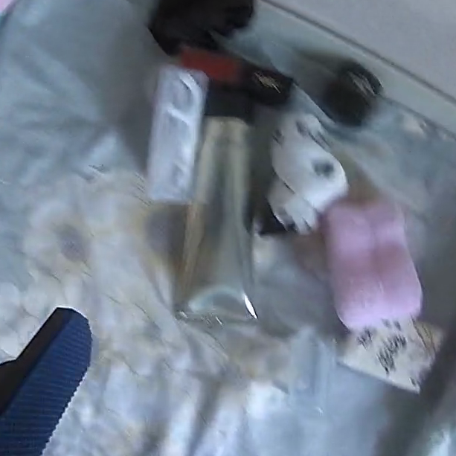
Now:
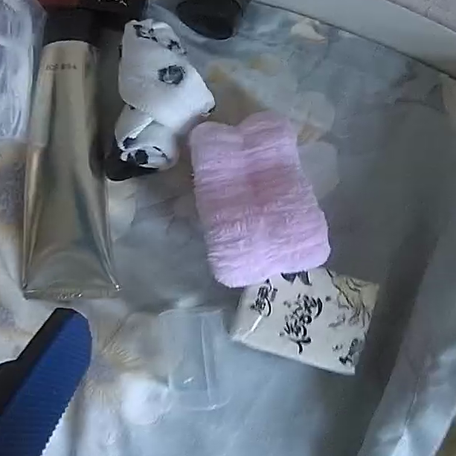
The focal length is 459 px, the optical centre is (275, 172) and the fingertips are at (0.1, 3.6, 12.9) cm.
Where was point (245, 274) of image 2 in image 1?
[361, 318]
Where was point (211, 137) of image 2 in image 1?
[347, 217]
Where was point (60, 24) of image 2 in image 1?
[221, 100]
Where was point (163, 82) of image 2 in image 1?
[317, 175]
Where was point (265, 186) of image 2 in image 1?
[383, 259]
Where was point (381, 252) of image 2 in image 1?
[448, 308]
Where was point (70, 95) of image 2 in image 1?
[232, 165]
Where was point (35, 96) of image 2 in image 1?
[200, 161]
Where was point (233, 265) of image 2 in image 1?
[354, 312]
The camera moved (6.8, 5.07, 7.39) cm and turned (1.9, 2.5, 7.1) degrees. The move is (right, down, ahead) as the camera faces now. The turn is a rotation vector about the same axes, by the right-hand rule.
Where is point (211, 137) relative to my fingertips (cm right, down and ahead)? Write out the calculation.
In image 1: (347, 217)
Lens distortion: small
Corrected for the turn = (347, 217) rotated by (-1.9, -2.5, -7.1) degrees = (333, 224)
Shift in x = 333 - 211 = 122 px
Pixels from centre = 333 - 275 = 58 px
Depth = (focal length * move right - pixels from centre * move ahead) / shift = (459 * 6.8 - 58 * 7.39) / 122 = (3121.2 - 428.62) / 122 = 2692.58 / 122 = 22.1 cm
Right of the camera = (x - centre x) * depth / focal length = (211 - 275) * 22.1 / 459 = -3.1 cm
Down from the camera = (y - centre y) * depth / focal length = (137 - 172) * 22.1 / 459 = -1.7 cm
From the fingertips = (right, down, depth) - fingertips = (-3.1, -1.7, 22.1) - (0.1, 3.6, 12.9) = (-3.2, -5.3, 9.2) cm
Would closing now pinch that exact spot? no
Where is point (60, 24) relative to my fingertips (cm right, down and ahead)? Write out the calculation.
In image 1: (221, 100)
Lens distortion: too large to triangulate
Estimated depth: about 22.7 cm
Right of the camera: about -12.0 cm
Down from the camera: about -8.2 cm
From the fingertips = (right, down, depth) - fingertips = (-12.0, -8.2, 22.7) - (0.1, 3.6, 12.9) = (-12.1, -11.8, 9.8) cm
Would closing now pinch that exact spot? no
